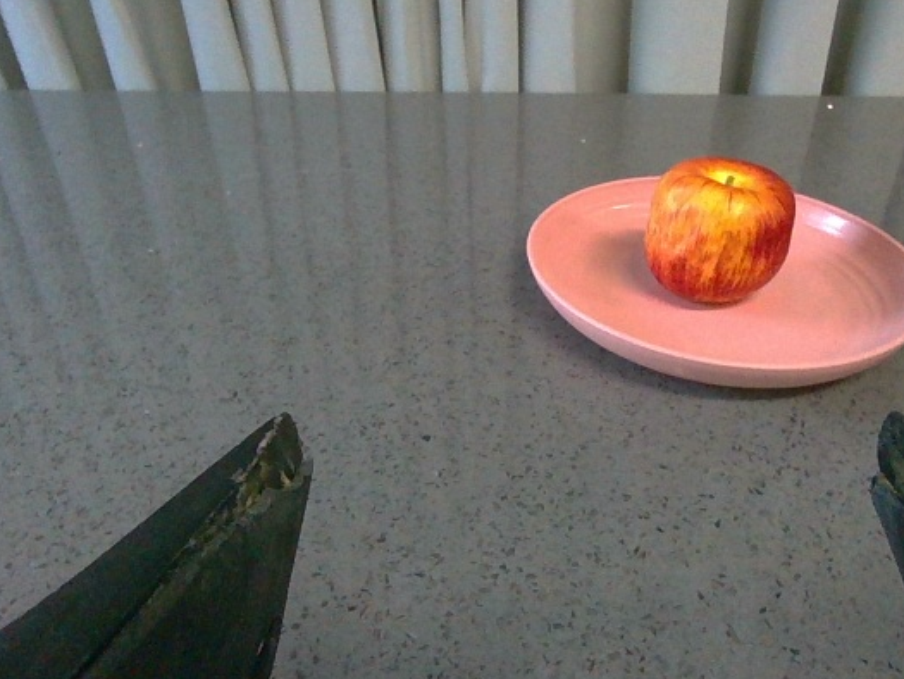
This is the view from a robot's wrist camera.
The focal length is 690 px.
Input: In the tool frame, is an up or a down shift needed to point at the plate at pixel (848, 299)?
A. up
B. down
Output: B
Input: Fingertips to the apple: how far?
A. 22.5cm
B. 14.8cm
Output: A
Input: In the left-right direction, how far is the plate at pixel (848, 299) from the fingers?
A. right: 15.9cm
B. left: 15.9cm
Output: A
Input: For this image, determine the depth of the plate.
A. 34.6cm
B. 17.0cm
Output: A
